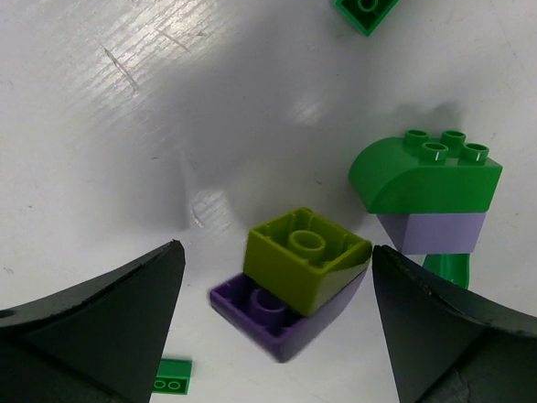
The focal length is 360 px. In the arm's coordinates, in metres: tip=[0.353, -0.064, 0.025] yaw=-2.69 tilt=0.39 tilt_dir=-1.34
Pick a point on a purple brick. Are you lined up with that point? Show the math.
Purple brick: pixel (417, 234)
Going straight down, the gripper lands at: (277, 250)
Gap right in the picture ~ 0.054 m
Gap up in the picture ~ 0.011 m
Picture right, in the arm's axes = (cos(yaw), sin(yaw)) = (cos(-2.69), sin(-2.69)) = (-0.900, -0.436)
Picture up, in the arm's axes = (-sin(yaw), cos(yaw)) = (0.436, -0.900)
Move = gap right * picture right + gap up * picture up = 0.054 * (-0.900, -0.436) + 0.011 * (0.436, -0.900) = (-0.044, -0.033) m
Target = tip + move = (0.353, -0.064) + (-0.044, -0.033) = (0.309, -0.097) m
Distance to move = sqrt((-0.044)**2 + (-0.033)**2) = 0.055 m
Lined up (within 0.02 m)? 0.055 >= 0.02, so no
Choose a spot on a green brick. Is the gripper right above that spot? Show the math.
Green brick: pixel (302, 256)
Going straight down, the gripper lands at: (277, 250)
Gap right in the picture ~ 0.008 m
Gap up in the picture ~ 0.010 m
Picture right, in the arm's axes = (cos(yaw), sin(yaw)) = (cos(-2.69), sin(-2.69)) = (-0.900, -0.436)
Picture up, in the arm's axes = (-sin(yaw), cos(yaw)) = (0.436, -0.900)
Move = gap right * picture right + gap up * picture up = 0.008 * (-0.900, -0.436) + 0.010 * (0.436, -0.900) = (-0.003, -0.012) m
Target = tip + move = (0.353, -0.064) + (-0.003, -0.012) = (0.350, -0.076) m
Distance to move = sqrt((-0.003)**2 + (-0.012)**2) = 0.012 m
Lined up (within 0.02 m)? 0.012 < 0.02, so yes
